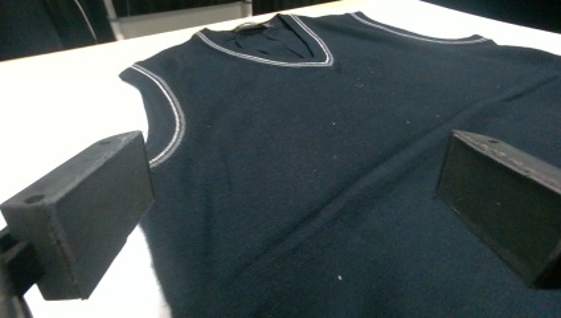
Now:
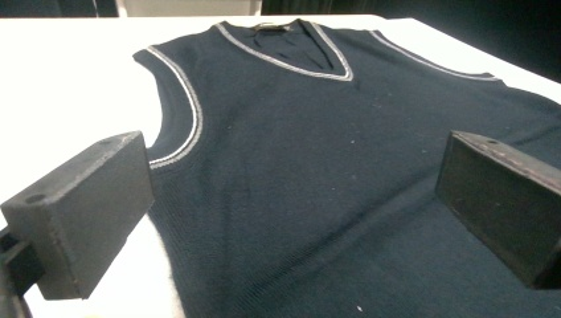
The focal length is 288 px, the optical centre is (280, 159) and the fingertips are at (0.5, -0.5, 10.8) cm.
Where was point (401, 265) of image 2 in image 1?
[382, 232]
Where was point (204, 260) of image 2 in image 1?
[184, 248]
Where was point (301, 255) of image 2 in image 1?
[281, 235]
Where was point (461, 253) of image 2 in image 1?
[443, 215]
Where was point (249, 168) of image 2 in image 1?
[230, 162]
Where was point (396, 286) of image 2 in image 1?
[377, 253]
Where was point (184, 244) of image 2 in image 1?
[163, 235]
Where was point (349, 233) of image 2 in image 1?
[328, 209]
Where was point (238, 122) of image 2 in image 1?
[219, 121]
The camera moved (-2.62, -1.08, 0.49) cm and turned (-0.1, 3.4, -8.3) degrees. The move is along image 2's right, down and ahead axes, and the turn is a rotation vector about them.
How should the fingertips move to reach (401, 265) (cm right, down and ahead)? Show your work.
Same point in image 1: (382, 232)
Lens distortion: small
Corrected for the turn = (382, 232) rotated by (0.1, -3.4, 8.3) degrees = (352, 243)
Parallax in x = 352 - 401 = -49 px
Pixels from centre = 352 - 280 = 72 px
Depth = (focal length * move right - pixels from centre * move ahead) / parallax = (288 * (-2.62) - 72 * 0.49) / (-49) = (-754.56 - 35.28) / (-49) = -789.84 / (-49) = 16.1 cm
Right of the camera = (x - centre x) * depth / focal length = (401 - 280) * 16.1 / 288 = 6.8 cm
Down from the camera = (y - centre y) * depth / focal length = (265 - 159) * 16.1 / 288 = 5.9 cm
Offset = (right, down, depth) - fingertips = (6.8, 5.9, 16.1) - (0.5, -0.5, 10.8) = (6.3, 6.4, 5.3) cm
Between the fingers? no
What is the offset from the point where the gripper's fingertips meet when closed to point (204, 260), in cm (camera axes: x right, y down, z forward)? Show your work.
Same point in image 1: (184, 248)
Lens distortion: small
Corrected for the turn = (184, 248) rotated by (0.1, -3.4, 8.3) degrees = (153, 233)
Parallax in x = 153 - 204 = -51 px
Pixels from centre = 153 - 280 = -127 px
Depth = (focal length * move right - pixels from centre * move ahead) / parallax = (288 * (-2.62) - (-127) * 0.49) / (-51) = (-754.56 - (-62.23)) / (-51) = -692.33 / (-51) = 13.6 cm
Right of the camera = (x - centre x) * depth / focal length = (204 - 280) * 13.6 / 288 = -3.6 cm
Down from the camera = (y - centre y) * depth / focal length = (260 - 159) * 13.6 / 288 = 4.8 cm
Offset = (right, down, depth) - fingertips = (-3.6, 4.8, 13.6) - (0.5, -0.5, 10.8) = (-4.1, 5.3, 2.8) cm
Between the fingers? no
